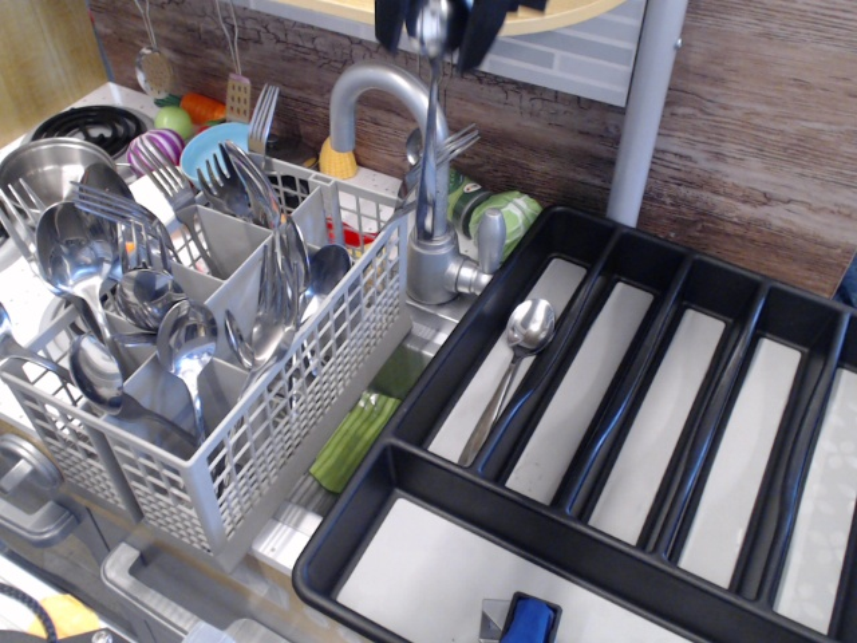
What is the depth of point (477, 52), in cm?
41.4
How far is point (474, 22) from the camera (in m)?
0.400
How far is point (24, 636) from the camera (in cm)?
26.1
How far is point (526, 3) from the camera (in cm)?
39.9
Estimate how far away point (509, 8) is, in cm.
40.2
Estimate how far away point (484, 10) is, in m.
0.394
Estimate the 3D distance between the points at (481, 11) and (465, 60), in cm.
3.0
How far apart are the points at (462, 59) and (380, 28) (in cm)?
4.4
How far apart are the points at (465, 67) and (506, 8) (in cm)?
4.0
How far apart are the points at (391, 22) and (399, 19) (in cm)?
0.5
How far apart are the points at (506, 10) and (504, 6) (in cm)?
0.3
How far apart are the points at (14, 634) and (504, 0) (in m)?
0.331
